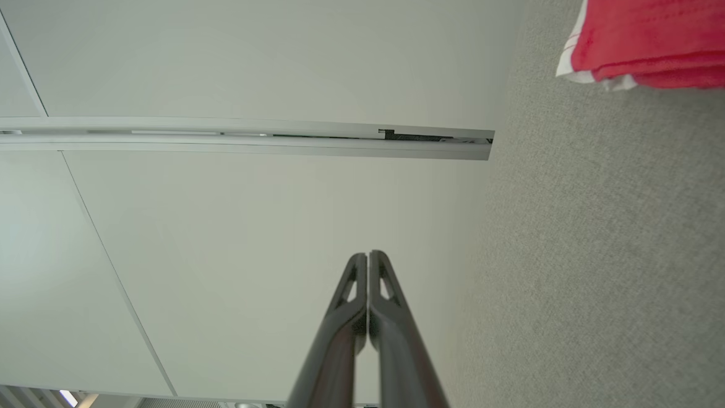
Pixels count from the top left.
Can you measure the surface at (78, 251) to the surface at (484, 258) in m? About 1.020 meters
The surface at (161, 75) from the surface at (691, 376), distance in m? About 0.844 meters
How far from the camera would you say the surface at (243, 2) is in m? About 0.599 meters
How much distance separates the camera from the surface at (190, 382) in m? About 0.971 meters
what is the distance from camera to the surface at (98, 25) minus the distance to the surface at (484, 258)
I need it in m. About 0.265 meters
